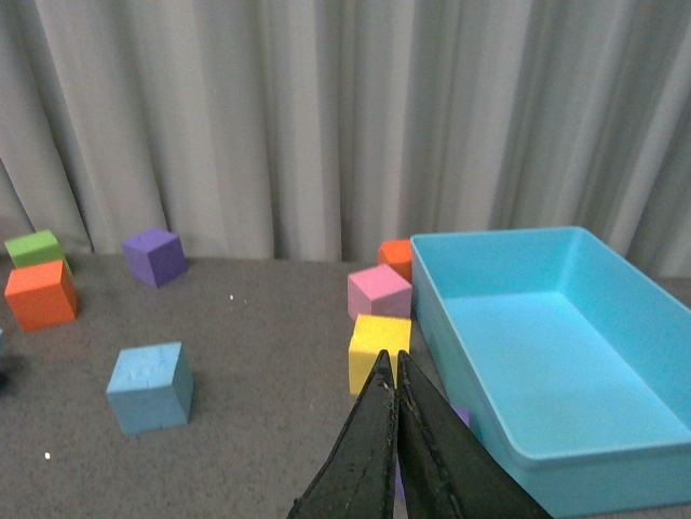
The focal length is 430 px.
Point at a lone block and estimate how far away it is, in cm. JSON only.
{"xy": [152, 386], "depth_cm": 38.6}
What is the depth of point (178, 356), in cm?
42.1
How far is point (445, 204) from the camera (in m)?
0.708
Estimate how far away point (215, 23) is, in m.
0.524
